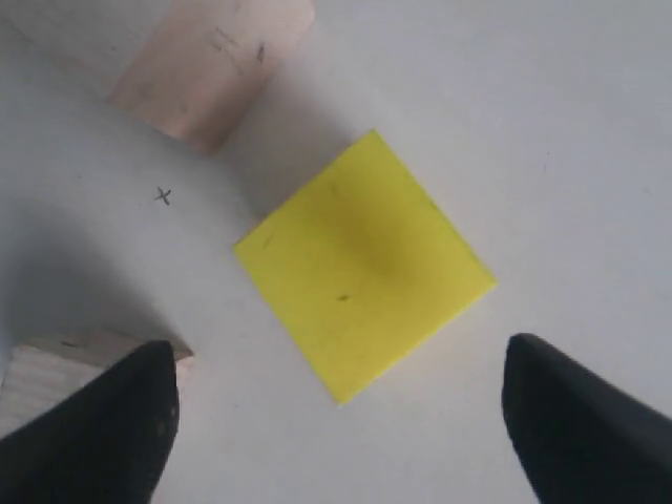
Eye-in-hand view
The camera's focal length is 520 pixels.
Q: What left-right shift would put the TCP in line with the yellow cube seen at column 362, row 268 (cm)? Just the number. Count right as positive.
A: 0.7
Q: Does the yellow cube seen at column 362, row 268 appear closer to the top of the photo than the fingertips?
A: yes
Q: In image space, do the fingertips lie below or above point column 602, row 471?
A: above
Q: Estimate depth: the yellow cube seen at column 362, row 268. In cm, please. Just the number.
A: 15.9
